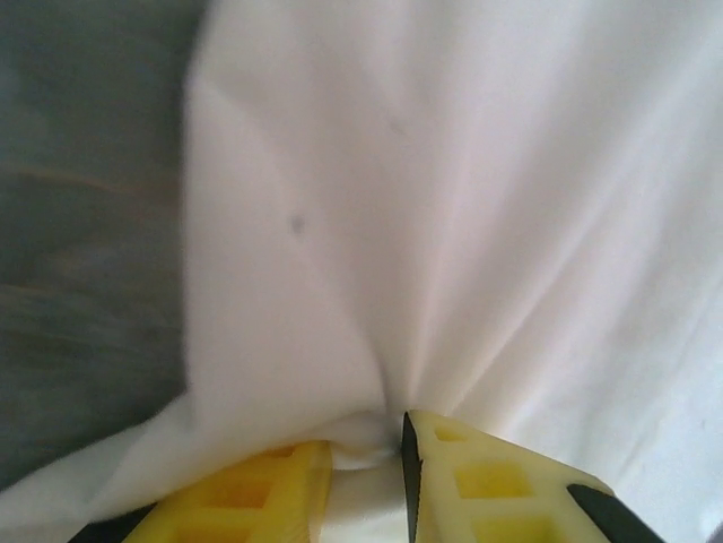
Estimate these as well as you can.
distance camera to point (419, 132) = 3.2 in
distance from camera to point (686, 199) = 4.9 in
est. distance point (288, 396) to point (419, 132) = 2.2 in
point (357, 137) distance from lens = 3.1 in
point (288, 396) camera range = 3.4 in
